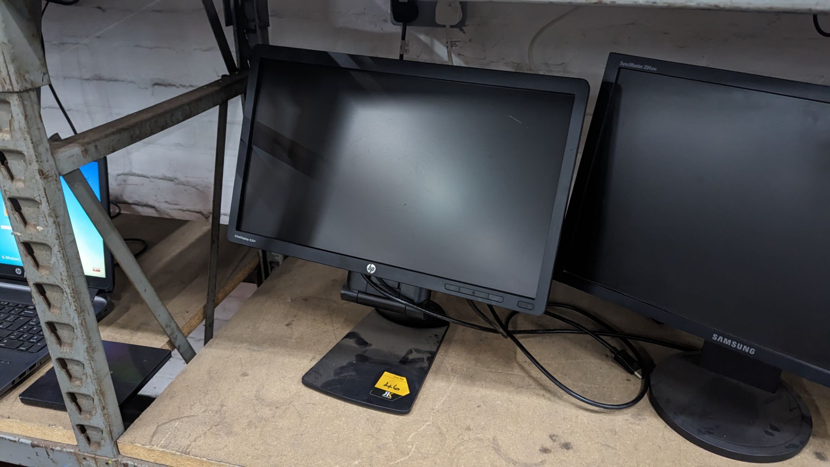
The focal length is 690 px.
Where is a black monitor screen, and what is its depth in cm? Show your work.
Position in the image: (407, 169)
Opposite edges: (252, 145), (553, 197)
Size in the image = √((553 − 252)² + (197 − 145)²) = 305 px
Actual size ≈ 42.4 cm
Depth = focal length × actual size / size in the image = 690 × 42.4 / 305 = 95.9 cm
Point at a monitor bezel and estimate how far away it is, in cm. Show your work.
Position in the image: (439, 75)
Opposite edges: (240, 139), (569, 190)
Size in the image = √((569 − 240)² + (190 − 139)²) = 333 px
Actual size ≈ 45.4 cm
Depth = focal length × actual size / size in the image = 690 × 45.4 / 333 = 94.1 cm
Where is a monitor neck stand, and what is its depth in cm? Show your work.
Position in the image: (729, 404)
Opposite edges: (652, 373), (809, 436)
Size in the image = √((809 − 652)² + (436 − 373)²) = 169 px
Actual size ≈ 22.3 cm
Depth = focal length × actual size / size in the image = 690 × 22.3 / 169 = 91.0 cm
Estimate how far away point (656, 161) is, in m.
0.88
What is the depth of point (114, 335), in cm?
106.6
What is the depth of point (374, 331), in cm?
106.1
